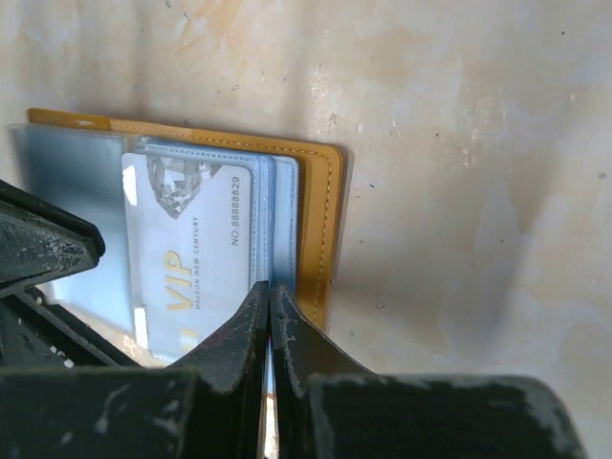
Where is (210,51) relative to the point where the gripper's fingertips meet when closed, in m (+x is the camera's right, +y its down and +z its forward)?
(-0.023, -0.087, 0.003)

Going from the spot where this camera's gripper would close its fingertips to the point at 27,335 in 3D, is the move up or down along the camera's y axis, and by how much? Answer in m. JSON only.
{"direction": "down", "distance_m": 0.055}

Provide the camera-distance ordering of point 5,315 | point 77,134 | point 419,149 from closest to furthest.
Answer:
point 419,149, point 77,134, point 5,315

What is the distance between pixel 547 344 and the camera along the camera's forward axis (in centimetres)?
11.4

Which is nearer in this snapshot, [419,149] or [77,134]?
[419,149]

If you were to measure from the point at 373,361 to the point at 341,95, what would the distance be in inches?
3.50

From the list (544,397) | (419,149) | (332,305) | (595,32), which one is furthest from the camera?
(332,305)

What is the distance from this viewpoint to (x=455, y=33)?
0.360 feet

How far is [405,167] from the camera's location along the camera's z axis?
0.405 feet

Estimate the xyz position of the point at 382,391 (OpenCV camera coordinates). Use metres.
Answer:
(0.006, 0.013, 0.033)

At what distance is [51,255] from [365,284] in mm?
115

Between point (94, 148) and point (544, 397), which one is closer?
point (544, 397)

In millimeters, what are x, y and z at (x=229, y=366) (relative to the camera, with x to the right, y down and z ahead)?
(-14, 25, 75)

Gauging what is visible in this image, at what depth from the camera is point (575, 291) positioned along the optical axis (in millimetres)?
108

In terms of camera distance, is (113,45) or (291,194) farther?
(113,45)

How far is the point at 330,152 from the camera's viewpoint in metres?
0.132

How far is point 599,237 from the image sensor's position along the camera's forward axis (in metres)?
0.103

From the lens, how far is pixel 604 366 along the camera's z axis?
0.108 metres

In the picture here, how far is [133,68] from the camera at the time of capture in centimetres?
17.4

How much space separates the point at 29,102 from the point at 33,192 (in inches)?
2.57

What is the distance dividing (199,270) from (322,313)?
0.049 metres

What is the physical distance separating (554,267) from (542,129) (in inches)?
1.38

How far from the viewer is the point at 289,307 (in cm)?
11.2

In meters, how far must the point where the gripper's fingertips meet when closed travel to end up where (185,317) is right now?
0.043

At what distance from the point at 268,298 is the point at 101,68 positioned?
0.140 meters

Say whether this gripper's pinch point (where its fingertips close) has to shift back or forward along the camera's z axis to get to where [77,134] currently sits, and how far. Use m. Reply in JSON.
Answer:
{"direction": "forward", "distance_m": 0.020}

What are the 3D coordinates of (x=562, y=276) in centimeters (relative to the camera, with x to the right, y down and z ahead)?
(6.6, 1.2, 10.9)
